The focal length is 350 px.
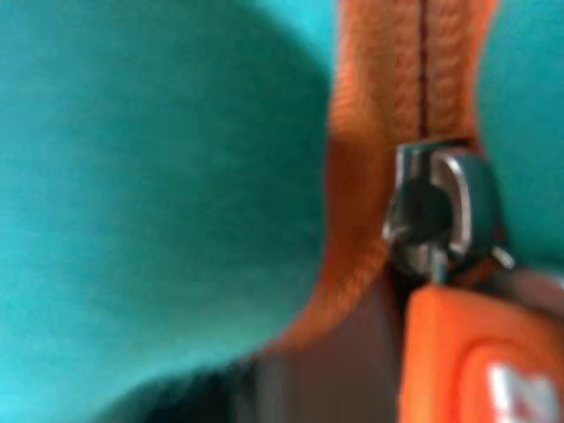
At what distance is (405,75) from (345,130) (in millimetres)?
32

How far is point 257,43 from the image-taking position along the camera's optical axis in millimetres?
64

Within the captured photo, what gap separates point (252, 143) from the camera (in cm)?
6.7

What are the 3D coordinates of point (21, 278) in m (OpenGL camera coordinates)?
(-0.054, -0.014, -0.072)

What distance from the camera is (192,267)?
0.088 metres

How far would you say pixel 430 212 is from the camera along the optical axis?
0.280 ft

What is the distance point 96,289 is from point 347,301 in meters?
0.062

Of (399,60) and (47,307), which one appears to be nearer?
(47,307)

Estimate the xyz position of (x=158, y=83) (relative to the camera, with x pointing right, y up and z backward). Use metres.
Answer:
(-0.028, 0.029, -0.078)

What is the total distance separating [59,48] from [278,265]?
0.064m

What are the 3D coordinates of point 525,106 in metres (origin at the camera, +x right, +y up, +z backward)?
(0.056, 0.024, -0.080)

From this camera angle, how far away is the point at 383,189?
0.324 ft

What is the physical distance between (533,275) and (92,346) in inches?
3.97

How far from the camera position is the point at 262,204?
72 millimetres

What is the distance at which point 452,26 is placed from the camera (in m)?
0.101

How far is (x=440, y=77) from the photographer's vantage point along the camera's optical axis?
0.104m

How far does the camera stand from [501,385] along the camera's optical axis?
0.243 ft

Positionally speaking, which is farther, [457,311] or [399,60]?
[399,60]

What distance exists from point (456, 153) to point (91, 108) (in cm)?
8.4

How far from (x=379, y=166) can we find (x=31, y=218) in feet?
0.279
